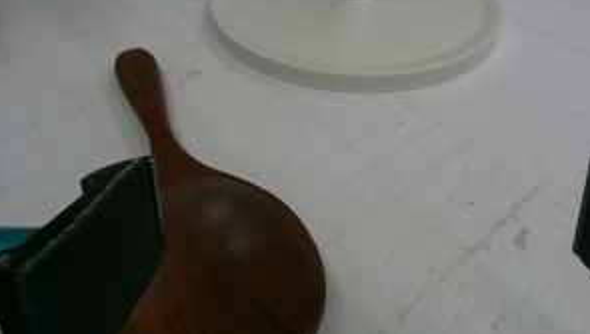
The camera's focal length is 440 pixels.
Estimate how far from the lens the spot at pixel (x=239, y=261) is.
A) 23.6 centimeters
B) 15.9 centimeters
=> B
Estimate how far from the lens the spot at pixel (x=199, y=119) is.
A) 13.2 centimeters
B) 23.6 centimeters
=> B
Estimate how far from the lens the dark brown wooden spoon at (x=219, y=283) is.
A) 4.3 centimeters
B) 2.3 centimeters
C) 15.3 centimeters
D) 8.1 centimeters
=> C
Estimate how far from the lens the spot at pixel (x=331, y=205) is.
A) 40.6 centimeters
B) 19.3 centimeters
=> B
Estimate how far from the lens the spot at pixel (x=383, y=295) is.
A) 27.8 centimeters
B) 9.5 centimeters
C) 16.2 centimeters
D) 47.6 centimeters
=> C
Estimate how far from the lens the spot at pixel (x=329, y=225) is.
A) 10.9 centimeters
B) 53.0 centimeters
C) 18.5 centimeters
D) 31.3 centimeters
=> C
